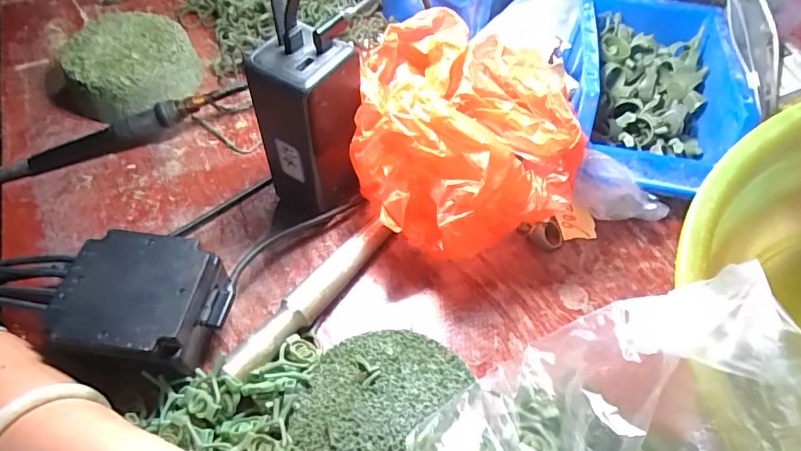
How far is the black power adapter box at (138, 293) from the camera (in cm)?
30.4
